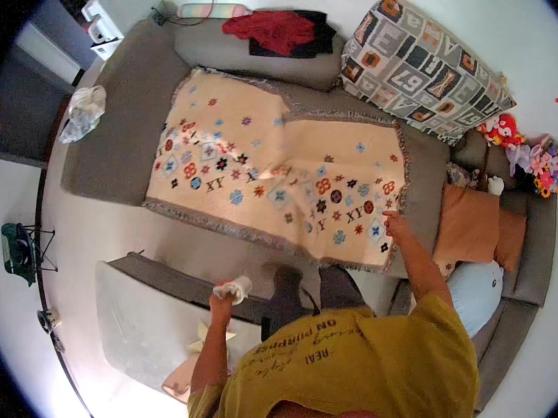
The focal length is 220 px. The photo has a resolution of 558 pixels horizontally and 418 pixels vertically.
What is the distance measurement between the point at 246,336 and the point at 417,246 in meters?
0.709

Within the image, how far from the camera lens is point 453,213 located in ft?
2.841

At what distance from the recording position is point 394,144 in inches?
33.66

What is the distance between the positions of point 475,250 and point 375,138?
2.849ft

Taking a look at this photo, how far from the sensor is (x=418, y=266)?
0.408 metres

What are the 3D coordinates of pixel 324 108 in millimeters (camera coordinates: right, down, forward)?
(196, -444, 859)

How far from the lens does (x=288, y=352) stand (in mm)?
271

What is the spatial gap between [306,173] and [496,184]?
48.39 inches

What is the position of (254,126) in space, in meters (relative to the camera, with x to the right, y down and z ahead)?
(-0.104, -0.334, 0.827)

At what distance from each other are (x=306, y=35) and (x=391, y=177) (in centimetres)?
73.6

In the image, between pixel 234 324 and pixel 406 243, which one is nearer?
pixel 406 243

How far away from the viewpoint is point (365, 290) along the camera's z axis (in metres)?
1.283

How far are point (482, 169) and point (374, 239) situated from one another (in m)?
0.890

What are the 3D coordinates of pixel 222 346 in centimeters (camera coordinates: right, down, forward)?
(-15.1, 35.4, 45.8)

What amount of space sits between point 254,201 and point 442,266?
1.053 m

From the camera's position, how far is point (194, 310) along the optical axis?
0.758 meters

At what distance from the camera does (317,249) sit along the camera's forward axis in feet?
2.797

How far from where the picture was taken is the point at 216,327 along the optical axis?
0.467 m

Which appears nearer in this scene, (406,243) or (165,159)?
(406,243)

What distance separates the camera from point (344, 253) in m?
0.864
